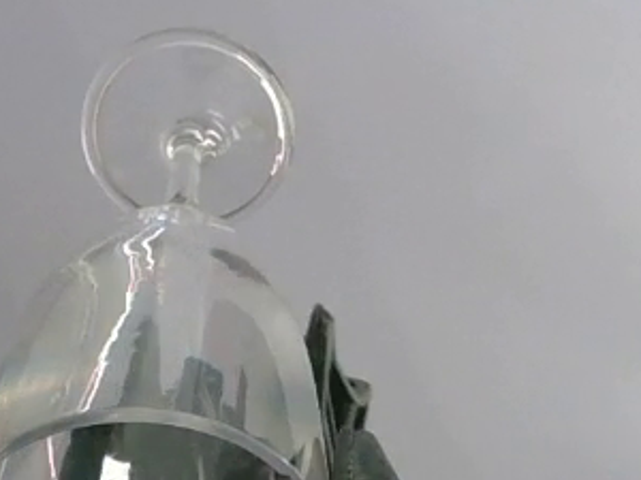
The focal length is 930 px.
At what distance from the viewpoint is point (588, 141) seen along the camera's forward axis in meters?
0.869

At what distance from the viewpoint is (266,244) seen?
880 mm

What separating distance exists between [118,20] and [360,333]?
14.70 inches

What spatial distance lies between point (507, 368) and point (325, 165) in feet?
0.847

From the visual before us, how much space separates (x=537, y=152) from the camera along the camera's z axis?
34.28 inches

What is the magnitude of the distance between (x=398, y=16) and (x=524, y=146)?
0.169 metres

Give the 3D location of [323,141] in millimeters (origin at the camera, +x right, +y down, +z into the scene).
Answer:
(3, -91, 879)

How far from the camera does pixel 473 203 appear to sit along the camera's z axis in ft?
2.864

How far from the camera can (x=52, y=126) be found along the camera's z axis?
2.917 ft

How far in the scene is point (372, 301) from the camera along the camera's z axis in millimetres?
875

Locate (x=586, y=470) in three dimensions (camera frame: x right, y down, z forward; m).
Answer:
(0.255, 0.222, 0.866)

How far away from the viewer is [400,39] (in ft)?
2.877

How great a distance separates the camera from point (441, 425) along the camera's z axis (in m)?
0.872

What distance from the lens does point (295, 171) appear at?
2.887 feet

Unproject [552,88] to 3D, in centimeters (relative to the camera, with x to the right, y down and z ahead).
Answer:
(21.5, -13.9, 87.0)
